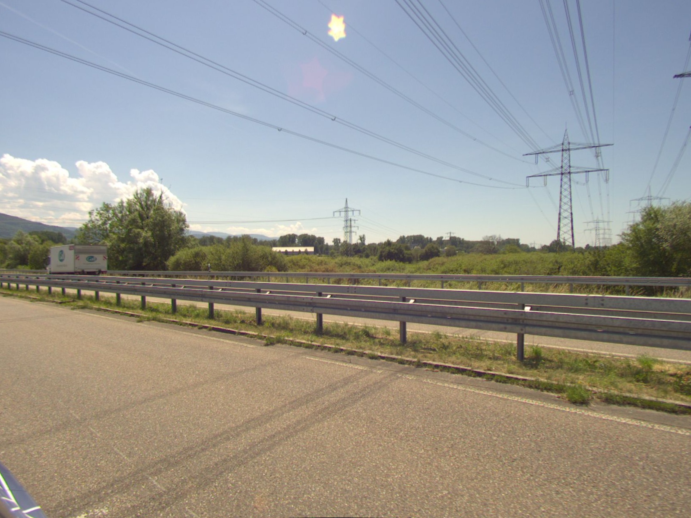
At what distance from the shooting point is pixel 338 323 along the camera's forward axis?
1056cm

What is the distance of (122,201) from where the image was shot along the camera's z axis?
213 feet

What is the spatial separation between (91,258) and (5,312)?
2298cm

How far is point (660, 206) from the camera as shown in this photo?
30802 millimetres

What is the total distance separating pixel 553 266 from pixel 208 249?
4042 cm

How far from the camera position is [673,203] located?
102ft

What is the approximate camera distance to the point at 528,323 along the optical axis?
19.0 ft

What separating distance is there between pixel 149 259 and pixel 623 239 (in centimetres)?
5595

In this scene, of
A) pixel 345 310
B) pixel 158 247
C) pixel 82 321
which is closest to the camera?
pixel 345 310

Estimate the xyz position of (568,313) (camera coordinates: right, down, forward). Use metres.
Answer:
(3.10, 0.74, 6.07)

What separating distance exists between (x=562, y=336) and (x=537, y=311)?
0.80m

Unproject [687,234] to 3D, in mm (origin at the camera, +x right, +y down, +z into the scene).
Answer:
(22228, -1568, 28448)

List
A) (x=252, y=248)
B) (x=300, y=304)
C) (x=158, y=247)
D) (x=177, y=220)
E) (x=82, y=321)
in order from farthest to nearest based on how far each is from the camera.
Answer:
1. (x=177, y=220)
2. (x=158, y=247)
3. (x=252, y=248)
4. (x=82, y=321)
5. (x=300, y=304)

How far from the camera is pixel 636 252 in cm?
3197

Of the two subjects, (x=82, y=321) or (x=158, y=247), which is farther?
(x=158, y=247)

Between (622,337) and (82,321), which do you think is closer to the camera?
(622,337)

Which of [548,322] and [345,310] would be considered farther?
[345,310]

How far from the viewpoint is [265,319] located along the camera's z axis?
1037 centimetres

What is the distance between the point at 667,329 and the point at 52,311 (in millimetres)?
15716

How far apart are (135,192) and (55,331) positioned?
61.9 metres

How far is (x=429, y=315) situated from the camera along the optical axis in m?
6.70

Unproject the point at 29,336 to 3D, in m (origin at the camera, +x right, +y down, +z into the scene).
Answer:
(-6.59, 1.57, 8.86)

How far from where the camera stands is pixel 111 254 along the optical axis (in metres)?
35.5
